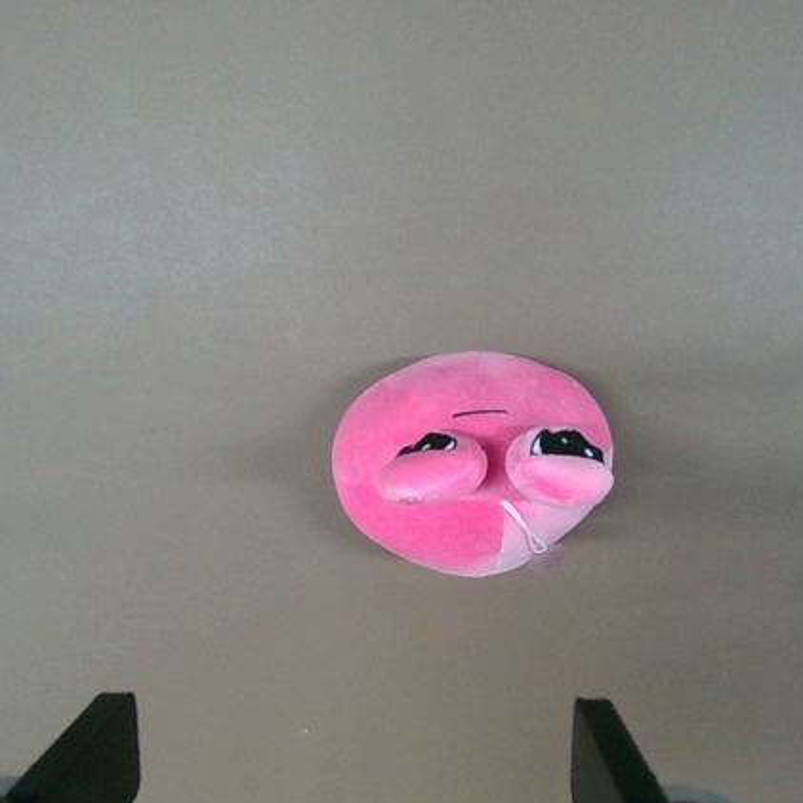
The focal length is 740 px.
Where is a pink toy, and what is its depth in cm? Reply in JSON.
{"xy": [470, 456], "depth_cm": 40.0}
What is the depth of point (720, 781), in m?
0.63
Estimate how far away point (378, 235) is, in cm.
54.6
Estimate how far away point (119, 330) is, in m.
0.57
